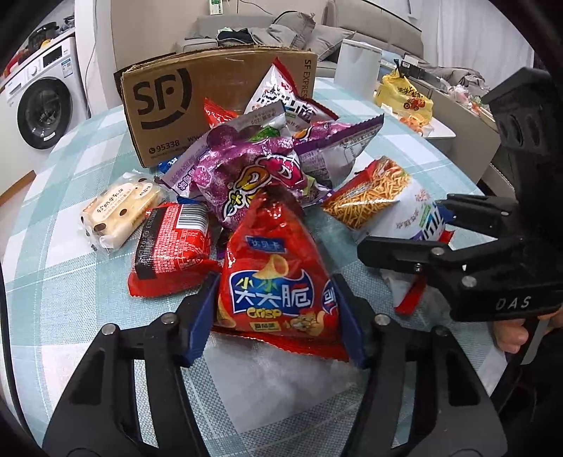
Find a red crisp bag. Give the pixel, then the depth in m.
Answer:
(278, 278), 0.093 m

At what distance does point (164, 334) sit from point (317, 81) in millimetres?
721

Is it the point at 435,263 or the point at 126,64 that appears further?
the point at 126,64

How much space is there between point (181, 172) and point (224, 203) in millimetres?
43

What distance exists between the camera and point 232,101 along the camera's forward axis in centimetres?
23.1

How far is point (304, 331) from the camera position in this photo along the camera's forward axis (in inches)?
3.60

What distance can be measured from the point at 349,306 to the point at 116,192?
0.806 ft

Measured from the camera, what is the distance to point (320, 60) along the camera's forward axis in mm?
1559

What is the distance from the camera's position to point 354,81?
0.689 metres

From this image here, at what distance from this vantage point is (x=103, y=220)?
170 millimetres

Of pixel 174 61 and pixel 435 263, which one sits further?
pixel 174 61

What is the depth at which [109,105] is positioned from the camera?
1188 millimetres

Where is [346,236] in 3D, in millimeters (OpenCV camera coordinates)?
(68, 15, 198)

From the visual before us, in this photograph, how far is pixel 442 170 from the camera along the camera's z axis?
31.0cm

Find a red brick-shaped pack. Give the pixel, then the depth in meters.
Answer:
[172, 246], 0.139 meters

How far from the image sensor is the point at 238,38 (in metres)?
1.236

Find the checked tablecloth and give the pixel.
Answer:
(53,281)

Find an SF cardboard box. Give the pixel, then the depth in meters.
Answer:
(197,95), 0.204 meters

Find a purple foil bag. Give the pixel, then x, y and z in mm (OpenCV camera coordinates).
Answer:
(253, 176), at (-17, -34, 163)

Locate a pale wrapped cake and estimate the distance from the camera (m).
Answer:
[120,211], 0.180 m

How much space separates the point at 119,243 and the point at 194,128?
15.9cm

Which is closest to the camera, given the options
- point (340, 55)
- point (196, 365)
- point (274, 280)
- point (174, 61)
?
point (274, 280)

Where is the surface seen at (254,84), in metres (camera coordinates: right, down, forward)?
(-0.026, -0.166, 0.225)
